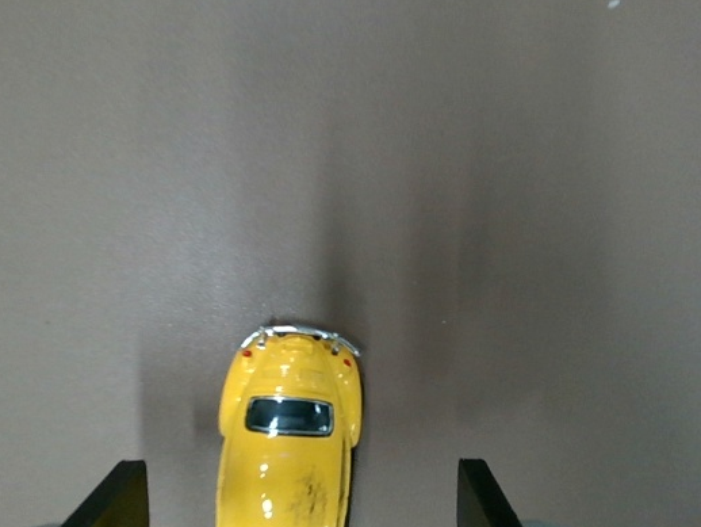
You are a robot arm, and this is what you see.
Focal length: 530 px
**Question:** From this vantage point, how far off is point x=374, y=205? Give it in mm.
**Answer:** 177 millimeters.

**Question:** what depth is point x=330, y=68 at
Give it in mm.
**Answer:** 174 millimeters.

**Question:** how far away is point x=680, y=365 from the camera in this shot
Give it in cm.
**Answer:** 18.3 centimeters.

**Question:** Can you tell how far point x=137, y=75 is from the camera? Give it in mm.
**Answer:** 172 millimeters.

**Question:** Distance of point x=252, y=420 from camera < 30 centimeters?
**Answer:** Yep.

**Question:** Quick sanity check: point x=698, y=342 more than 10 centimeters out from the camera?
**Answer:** Yep.

